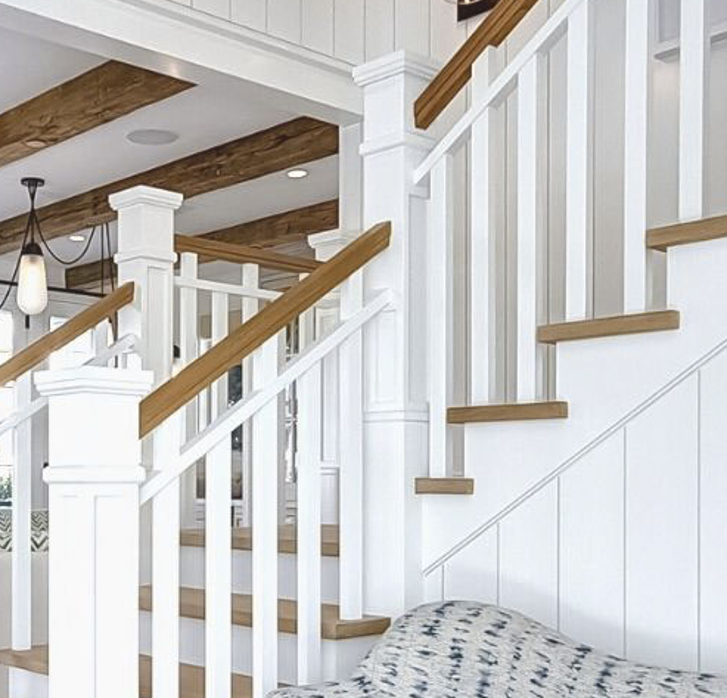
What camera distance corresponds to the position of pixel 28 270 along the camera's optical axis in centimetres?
554

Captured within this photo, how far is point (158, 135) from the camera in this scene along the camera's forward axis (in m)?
5.75

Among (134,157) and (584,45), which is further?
(134,157)

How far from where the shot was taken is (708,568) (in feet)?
7.28

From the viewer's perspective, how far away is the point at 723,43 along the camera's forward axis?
3591mm

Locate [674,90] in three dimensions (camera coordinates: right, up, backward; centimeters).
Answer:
(99, 81, -378)

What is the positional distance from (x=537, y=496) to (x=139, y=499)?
2.77ft

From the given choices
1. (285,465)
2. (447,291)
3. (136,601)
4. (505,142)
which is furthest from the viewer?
(285,465)

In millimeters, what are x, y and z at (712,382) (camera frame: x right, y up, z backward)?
(671, -65, -2251)

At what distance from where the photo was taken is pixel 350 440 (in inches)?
111

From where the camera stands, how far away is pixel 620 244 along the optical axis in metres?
3.79

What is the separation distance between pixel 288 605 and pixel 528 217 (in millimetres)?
1109

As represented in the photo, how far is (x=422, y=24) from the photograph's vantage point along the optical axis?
15.1 ft

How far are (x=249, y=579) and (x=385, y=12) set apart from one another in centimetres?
235

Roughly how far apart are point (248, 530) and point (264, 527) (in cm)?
134

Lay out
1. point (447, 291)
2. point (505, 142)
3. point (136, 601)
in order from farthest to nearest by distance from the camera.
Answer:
point (505, 142) > point (447, 291) > point (136, 601)

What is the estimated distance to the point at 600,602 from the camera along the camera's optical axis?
239cm

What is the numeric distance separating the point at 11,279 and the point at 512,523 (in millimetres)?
7280

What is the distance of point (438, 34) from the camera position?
14.9ft

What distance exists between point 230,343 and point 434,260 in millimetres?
566

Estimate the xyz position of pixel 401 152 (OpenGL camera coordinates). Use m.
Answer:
(0.09, 0.46, -2.85)

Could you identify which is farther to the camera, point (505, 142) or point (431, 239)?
point (505, 142)

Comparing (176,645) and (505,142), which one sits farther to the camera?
(505,142)
